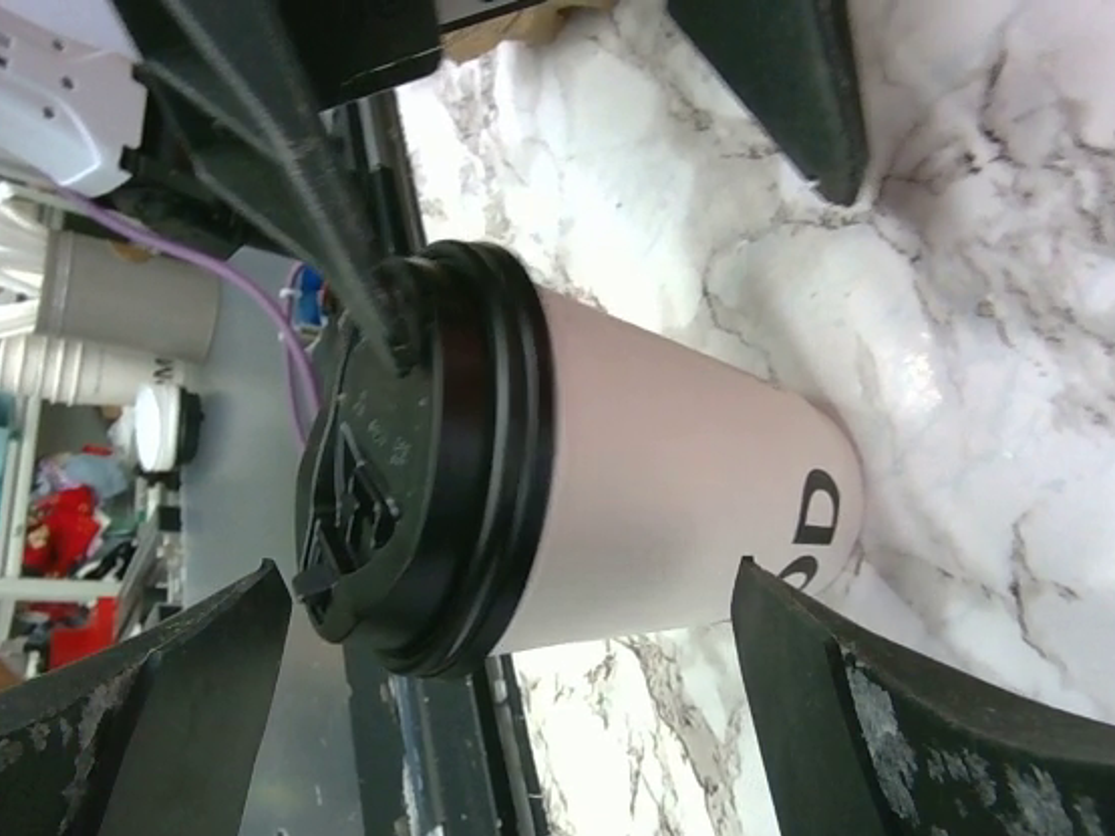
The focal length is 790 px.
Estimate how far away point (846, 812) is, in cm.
9.7
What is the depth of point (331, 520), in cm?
17.0
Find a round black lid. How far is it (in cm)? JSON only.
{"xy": [423, 484], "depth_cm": 13.5}
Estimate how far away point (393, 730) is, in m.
0.399
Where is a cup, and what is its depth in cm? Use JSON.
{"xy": [570, 478], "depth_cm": 13.5}
